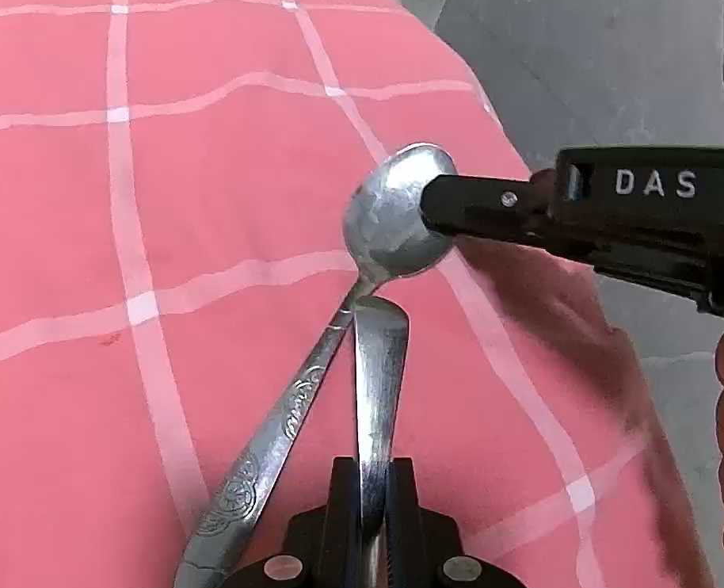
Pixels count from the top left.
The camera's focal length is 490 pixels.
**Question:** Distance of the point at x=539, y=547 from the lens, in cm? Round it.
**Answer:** Maybe 10 cm.

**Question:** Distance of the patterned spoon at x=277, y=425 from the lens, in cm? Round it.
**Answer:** Maybe 10 cm.

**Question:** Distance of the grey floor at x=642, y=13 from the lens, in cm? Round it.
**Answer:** Maybe 47 cm.

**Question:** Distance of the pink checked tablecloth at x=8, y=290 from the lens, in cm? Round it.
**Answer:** Maybe 10 cm.

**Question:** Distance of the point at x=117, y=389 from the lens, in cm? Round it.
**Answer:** Maybe 9 cm.

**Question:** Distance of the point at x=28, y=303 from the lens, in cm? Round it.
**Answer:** Maybe 10 cm.

